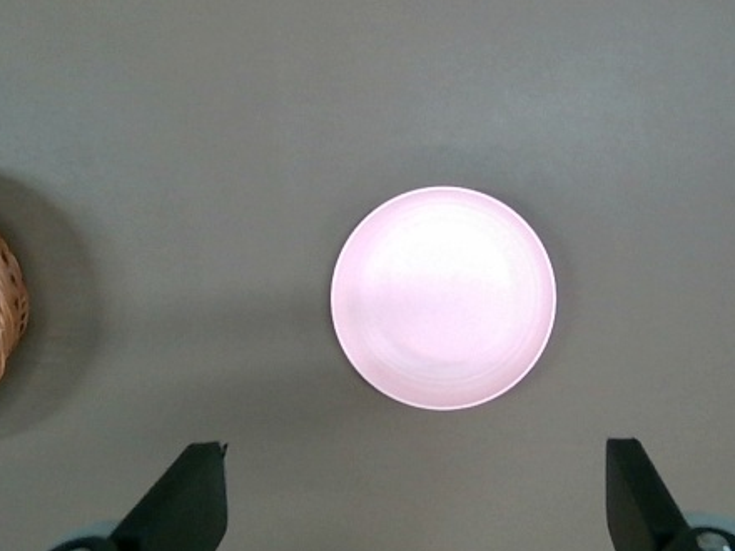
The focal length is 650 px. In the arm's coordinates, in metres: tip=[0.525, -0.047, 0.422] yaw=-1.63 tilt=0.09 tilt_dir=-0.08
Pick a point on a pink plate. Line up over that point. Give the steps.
Pink plate: pixel (443, 299)
Where the gripper would land: (441, 271)
Gap right in the image ≈ 0.001 m
Gap up in the image ≈ -0.025 m
Image right, in the arm's axes = (cos(yaw), sin(yaw)) = (cos(-1.63), sin(-1.63)) = (-0.059, -0.998)
Image up, in the arm's axes = (-sin(yaw), cos(yaw)) = (0.998, -0.059)
Move = gap right * image right + gap up * image up = 0.001 * (-0.059, -0.998) + (-0.025) * (0.998, -0.059) = (-0.025, 0.000) m
Goal = tip + move = (0.525, -0.047) + (-0.025, 0.000) = (0.500, -0.047) m
Distance to move = sqrt((-0.025)^2 + 0.000^2) = 0.025 m
Lined up before moving (within 0.02 m)? 0.025 >= 0.02, so no
